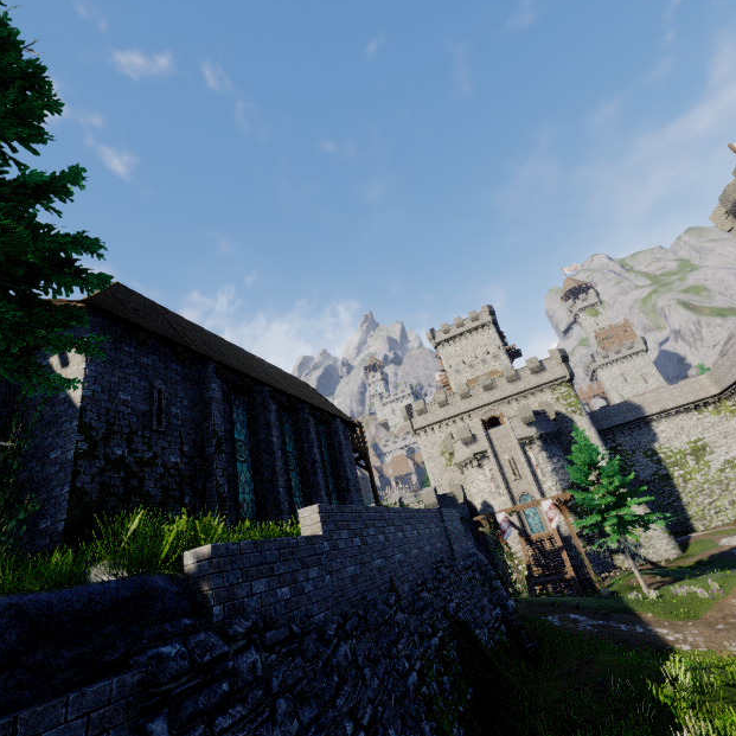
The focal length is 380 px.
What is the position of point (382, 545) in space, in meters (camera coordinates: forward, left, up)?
(10.12, -0.37, -4.73)

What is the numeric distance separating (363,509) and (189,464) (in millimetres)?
5371

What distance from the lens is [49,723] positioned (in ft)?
10.3

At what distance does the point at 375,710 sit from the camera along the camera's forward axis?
674cm

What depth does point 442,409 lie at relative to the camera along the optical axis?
163 feet

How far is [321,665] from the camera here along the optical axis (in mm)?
6118

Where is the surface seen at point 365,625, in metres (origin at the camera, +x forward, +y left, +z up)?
(7.86, 0.06, -5.31)

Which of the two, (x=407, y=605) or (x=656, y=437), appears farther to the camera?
(x=656, y=437)

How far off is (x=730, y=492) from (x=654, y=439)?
8.27 meters

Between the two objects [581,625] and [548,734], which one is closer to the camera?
[548,734]

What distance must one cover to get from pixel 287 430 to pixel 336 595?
9915 millimetres

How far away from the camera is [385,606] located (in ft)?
29.3

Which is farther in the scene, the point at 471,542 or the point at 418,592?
the point at 471,542

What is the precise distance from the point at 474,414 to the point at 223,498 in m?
40.9

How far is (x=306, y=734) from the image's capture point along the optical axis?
5170mm

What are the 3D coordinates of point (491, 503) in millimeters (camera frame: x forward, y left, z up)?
(40982, -13237, -14577)

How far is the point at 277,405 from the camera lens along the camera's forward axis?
16.3 m

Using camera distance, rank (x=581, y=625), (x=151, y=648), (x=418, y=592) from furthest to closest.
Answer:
(x=581, y=625) → (x=418, y=592) → (x=151, y=648)

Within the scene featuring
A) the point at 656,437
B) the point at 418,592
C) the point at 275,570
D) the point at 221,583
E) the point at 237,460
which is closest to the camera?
the point at 221,583

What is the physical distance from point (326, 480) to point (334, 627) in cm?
1080

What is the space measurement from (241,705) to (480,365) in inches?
2355

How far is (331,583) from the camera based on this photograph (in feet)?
24.3

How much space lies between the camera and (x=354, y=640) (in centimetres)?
718
